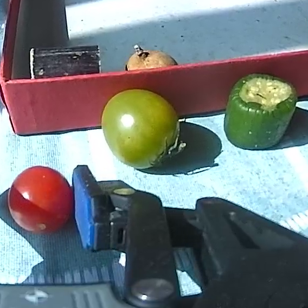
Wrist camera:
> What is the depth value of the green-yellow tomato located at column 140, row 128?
16.3 cm
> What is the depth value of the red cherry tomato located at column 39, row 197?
13.6 cm
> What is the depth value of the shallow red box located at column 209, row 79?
18.8 cm
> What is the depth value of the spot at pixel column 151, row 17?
27.5 cm
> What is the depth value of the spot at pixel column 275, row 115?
17.5 cm
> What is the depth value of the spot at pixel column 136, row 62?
19.9 cm
